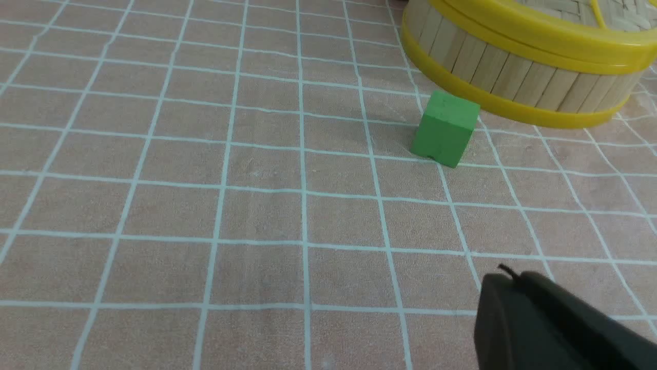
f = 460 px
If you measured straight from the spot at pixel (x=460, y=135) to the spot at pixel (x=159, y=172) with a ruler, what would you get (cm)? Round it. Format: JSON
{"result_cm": 19}

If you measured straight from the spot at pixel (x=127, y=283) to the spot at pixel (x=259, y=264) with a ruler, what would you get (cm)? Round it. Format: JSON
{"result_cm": 6}

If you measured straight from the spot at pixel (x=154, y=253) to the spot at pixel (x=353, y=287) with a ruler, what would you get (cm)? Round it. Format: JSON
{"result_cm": 10}

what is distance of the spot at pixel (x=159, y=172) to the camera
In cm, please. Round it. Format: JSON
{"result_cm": 28}

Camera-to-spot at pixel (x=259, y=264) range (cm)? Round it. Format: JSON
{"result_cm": 24}

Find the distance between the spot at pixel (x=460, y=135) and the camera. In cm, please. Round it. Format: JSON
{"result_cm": 31}

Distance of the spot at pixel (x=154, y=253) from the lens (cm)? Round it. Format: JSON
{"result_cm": 24}

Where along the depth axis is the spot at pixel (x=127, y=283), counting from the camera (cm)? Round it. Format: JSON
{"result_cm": 22}

